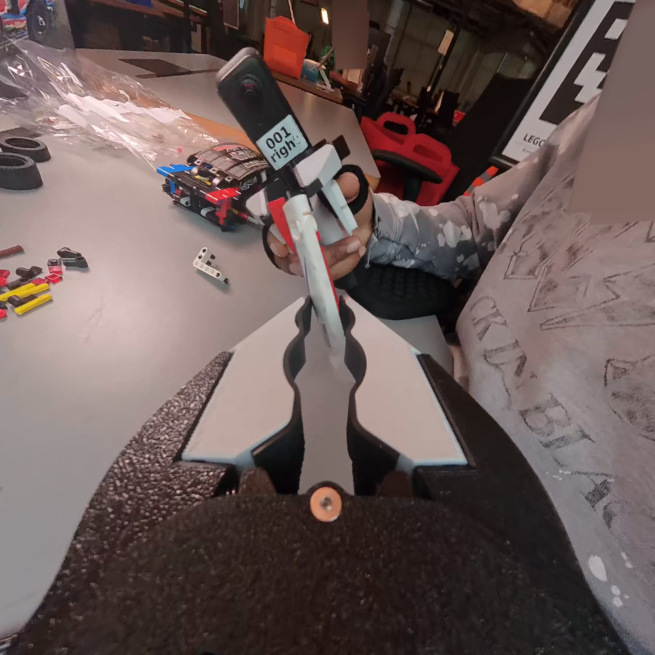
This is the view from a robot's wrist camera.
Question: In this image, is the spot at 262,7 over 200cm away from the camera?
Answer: Yes.

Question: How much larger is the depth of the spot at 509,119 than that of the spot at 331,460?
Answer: ~69.4cm.

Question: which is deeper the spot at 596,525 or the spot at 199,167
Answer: The spot at 199,167.

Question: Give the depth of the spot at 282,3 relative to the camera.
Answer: ~445.3cm.

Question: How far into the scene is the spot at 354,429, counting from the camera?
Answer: ~7.2cm.

